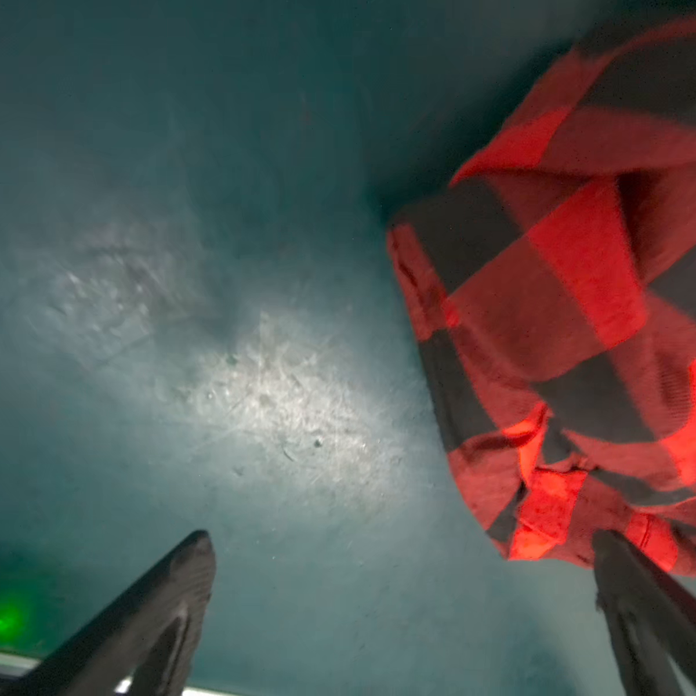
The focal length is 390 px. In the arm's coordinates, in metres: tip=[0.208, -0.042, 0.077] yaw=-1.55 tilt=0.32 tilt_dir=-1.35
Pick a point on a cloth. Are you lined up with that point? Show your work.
Cloth: at (681, 271)
Going straight down, the gripper lands at: (345, 408)
Error right in the picture ≈ 0.074 m
Error up in the picture ≈ 0.060 m
Picture right, in the arm's axes = (cos(yaw), sin(yaw)) = (cos(-1.55), sin(-1.55)) = (0.021, -1.000)
Picture up, in the arm's axes = (-sin(yaw), cos(yaw)) = (1.000, 0.021)
Move = error right * picture right + error up * picture up = 0.074 * (0.021, -1.000) + 0.060 * (1.000, 0.021) = (0.062, -0.073) m
Target = tip + move = (0.208, -0.042) + (0.062, -0.073) = (0.270, -0.115) m
Distance to move = sqrt(0.062^2 + (-0.073)^2) = 0.096 m
Lined up (within 0.02 m)? 0.096 >= 0.02, so no
